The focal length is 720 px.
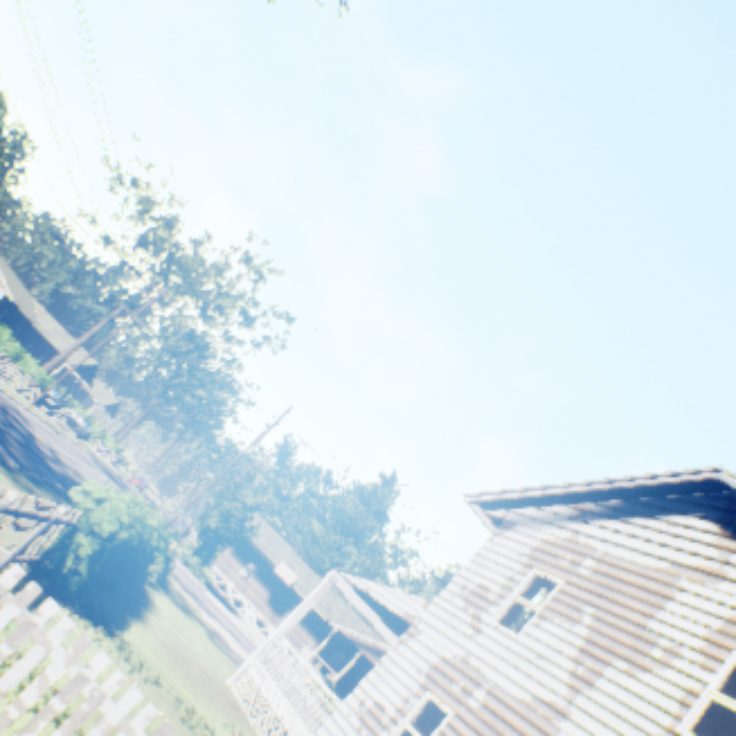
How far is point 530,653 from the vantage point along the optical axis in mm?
13911

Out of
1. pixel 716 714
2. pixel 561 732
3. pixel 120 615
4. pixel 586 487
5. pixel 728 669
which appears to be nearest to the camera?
pixel 728 669

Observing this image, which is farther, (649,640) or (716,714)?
(716,714)

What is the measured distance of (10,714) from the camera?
5.28 m

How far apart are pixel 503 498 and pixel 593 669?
568cm

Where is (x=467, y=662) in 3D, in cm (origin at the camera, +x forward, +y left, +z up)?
(1477, -204, -619)

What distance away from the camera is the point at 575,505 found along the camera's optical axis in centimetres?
1678

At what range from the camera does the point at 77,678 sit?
543cm

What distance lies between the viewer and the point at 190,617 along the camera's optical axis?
82.9 feet

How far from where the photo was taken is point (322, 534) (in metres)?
71.4

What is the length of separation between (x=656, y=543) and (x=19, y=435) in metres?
23.0

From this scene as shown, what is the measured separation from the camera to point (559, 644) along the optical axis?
13.6 meters

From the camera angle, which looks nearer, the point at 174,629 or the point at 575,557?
the point at 575,557

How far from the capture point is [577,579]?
14770mm

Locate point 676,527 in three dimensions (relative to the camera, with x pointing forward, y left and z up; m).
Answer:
(14.25, -6.02, -3.20)

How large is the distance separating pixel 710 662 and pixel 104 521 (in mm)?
10084

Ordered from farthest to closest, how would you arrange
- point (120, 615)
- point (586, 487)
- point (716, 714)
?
point (586, 487), point (120, 615), point (716, 714)

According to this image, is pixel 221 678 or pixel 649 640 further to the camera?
pixel 221 678

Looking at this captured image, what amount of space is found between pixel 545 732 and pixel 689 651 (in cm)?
277

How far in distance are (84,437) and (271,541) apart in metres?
22.3

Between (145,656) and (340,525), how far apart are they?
59552mm

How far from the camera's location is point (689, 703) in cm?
1108

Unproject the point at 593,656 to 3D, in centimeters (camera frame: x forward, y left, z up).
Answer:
(1294, -404, -526)
